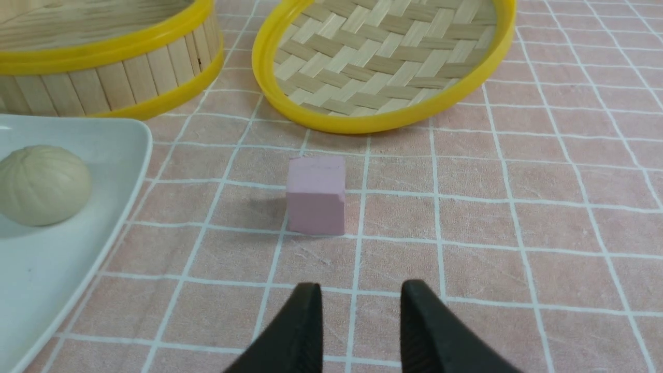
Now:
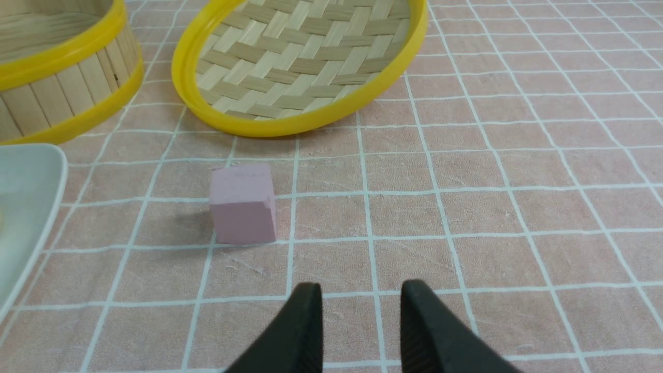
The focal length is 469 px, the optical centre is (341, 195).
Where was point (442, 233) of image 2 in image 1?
[515, 244]
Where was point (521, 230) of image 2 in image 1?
[599, 249]
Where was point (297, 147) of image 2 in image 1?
[368, 144]
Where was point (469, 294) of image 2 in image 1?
[541, 310]
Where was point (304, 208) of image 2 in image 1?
[373, 205]
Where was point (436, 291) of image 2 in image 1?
[506, 303]
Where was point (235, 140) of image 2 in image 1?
[308, 131]
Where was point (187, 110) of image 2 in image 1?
[264, 98]
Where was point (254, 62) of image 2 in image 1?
[330, 56]
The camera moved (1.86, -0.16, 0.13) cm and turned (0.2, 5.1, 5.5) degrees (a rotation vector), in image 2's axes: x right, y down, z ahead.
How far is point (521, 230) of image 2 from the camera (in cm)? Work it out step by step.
Match in image 1: (599, 249)
Lens distortion: small
Corrected for the turn = (599, 249) rotated by (-0.2, -5.1, -5.5) degrees = (551, 226)
Shift in x = 551 - 521 = 30 px
Pixels from centre = 551 - 341 = 210 px
Depth = (focal length * move right - pixels from centre * move ahead) / shift = (469 * 1.86 - 210 * 0.13) / 30 = (872.34 - 27.3) / 30 = 845.04 / 30 = 28.2 cm
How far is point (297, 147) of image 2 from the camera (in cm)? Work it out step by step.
Match in image 1: (368, 144)
Lens distortion: small
Corrected for the turn = (368, 144) rotated by (-0.2, -5.1, -5.5) degrees = (321, 145)
Shift in x = 321 - 297 = 24 px
Pixels from centre = 321 - 341 = -20 px
Depth = (focal length * move right - pixels from centre * move ahead) / shift = (469 * 1.86 - (-20) * 0.13) / 24 = (872.34 - (-2.6)) / 24 = 874.94 / 24 = 36.5 cm
